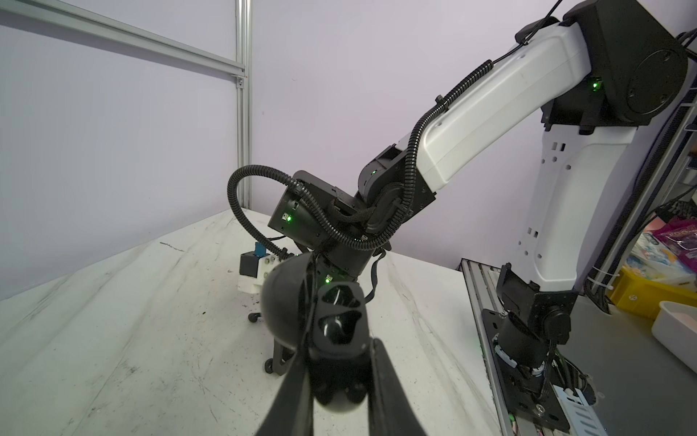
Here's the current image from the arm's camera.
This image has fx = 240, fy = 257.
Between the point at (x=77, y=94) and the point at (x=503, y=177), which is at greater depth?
point at (x=503, y=177)
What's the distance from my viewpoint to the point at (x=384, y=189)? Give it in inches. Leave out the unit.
10.2
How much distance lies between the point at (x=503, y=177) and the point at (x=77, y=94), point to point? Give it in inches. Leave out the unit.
34.7
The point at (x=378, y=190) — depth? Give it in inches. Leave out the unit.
10.4
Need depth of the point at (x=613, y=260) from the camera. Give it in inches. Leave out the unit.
22.4
